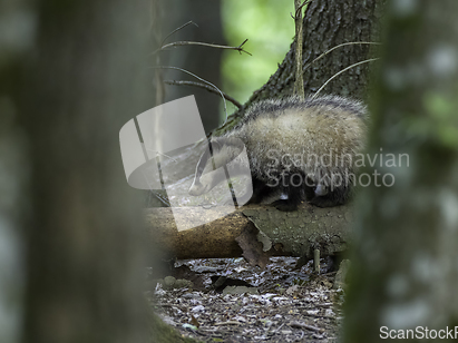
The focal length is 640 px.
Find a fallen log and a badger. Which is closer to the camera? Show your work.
Fallen log: pixel (241, 231), depth ≈ 233.2 cm
Badger: pixel (292, 149), depth ≈ 265.2 cm
Comparison: 233.2 < 265.2
Closer: fallen log
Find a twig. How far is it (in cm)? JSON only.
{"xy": [205, 45], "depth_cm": 239.7}
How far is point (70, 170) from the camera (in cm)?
118.1
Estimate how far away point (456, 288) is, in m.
1.24
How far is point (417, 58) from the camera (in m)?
1.23
